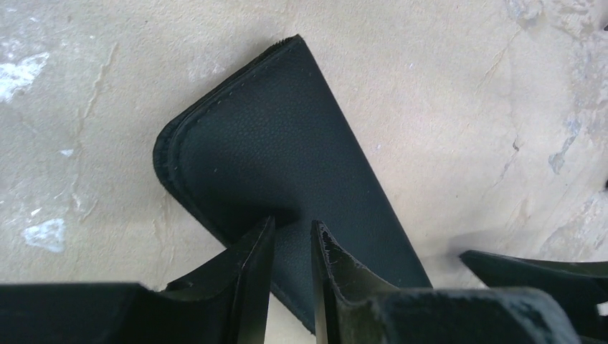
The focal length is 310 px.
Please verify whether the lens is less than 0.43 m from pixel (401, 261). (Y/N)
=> Y
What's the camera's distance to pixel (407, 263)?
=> 0.231 m
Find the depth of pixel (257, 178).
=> 0.157 m
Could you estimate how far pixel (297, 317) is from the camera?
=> 0.197 m
